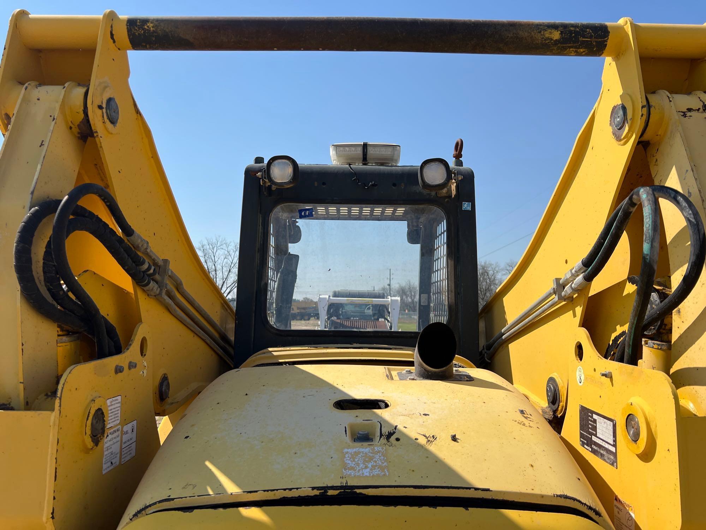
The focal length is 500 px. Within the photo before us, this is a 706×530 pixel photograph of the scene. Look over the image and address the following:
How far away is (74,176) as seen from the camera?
5.71ft

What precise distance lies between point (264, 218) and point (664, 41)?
1.96 meters

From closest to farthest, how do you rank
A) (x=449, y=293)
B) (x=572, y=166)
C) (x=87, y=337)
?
(x=87, y=337) → (x=572, y=166) → (x=449, y=293)

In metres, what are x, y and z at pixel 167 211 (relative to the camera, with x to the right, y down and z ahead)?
(-0.84, -0.24, 2.27)

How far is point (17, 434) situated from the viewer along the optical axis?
1.33 m

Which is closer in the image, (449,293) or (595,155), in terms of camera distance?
(595,155)

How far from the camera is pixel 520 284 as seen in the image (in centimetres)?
255

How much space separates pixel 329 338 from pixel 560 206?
1300 millimetres

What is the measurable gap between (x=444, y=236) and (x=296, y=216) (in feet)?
2.74

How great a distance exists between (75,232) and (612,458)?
6.78ft

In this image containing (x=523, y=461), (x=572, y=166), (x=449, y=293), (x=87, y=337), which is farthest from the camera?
(x=449, y=293)

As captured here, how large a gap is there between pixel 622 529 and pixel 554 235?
1.20 meters

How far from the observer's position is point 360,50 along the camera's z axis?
6.07ft

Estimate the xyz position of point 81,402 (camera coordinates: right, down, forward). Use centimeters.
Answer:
(-76, 38, 140)

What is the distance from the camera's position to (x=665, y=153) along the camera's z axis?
173cm

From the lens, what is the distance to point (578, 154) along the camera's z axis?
212 cm

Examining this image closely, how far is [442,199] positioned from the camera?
2.79 meters

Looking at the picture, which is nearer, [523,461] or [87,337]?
[523,461]

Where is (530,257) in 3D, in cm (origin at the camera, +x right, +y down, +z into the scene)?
(88, -4, 249)

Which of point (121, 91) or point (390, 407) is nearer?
point (390, 407)

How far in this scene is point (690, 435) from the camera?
1.28 m

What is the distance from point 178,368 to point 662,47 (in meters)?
2.29

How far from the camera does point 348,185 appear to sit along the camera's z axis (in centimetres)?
280
